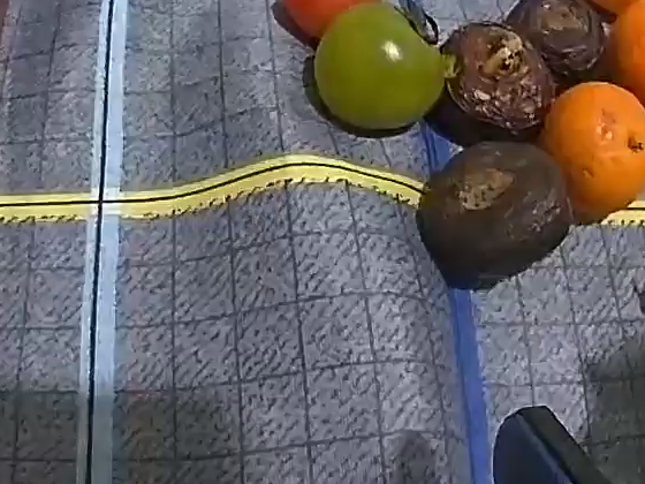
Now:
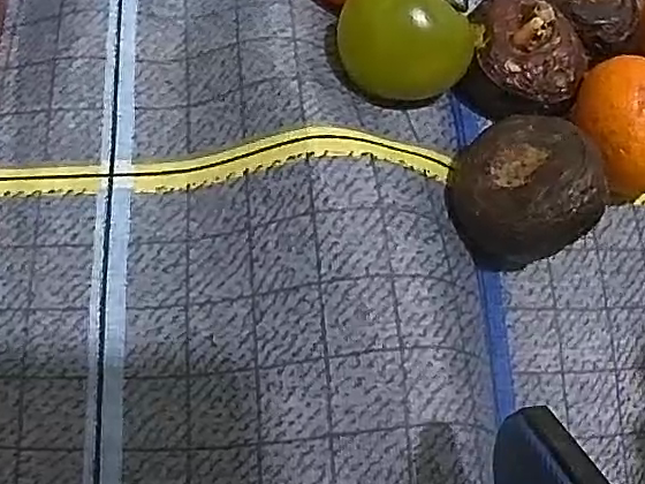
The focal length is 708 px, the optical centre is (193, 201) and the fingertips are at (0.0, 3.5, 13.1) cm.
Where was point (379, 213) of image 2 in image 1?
[353, 236]
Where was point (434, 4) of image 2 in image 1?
[406, 37]
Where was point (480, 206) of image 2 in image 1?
[449, 228]
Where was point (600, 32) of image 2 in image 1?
[567, 60]
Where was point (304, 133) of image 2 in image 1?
[283, 160]
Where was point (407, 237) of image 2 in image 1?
[379, 259]
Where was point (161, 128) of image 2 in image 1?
[148, 157]
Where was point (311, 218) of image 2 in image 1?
[289, 241]
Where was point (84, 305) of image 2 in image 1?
[76, 325]
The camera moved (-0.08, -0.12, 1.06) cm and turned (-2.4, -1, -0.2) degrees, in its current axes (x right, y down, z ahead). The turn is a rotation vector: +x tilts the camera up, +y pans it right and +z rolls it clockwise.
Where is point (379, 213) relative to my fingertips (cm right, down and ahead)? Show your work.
Match in image 1: (353, 236)
Lens distortion: too large to triangulate
Depth ≈ 16.5 cm
Right of the camera = (x - centre x) × depth / focal length = (379 - 193) × 16.5 / 708 = 4.3 cm
Down from the camera = (y - centre y) × depth / focal length = (213 - 201) × 16.5 / 708 = 0.3 cm
From the fingertips = (right, down, depth) - fingertips = (4.3, 0.3, 16.5) - (0.0, 3.5, 13.1) = (4.3, -3.2, 3.4) cm
Between the fingers? no
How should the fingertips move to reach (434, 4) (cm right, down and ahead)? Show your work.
Match in image 1: (406, 37)
Lens distortion: too large to triangulate
Depth ≈ 17.1 cm
Right of the camera ≈ 6.3 cm
Down from the camera ≈ -5.1 cm
From the fingertips = (right, down, depth) - fingertips = (6.3, -5.1, 17.1) - (0.0, 3.5, 13.1) = (6.3, -8.6, 4.0) cm
Between the fingers? no
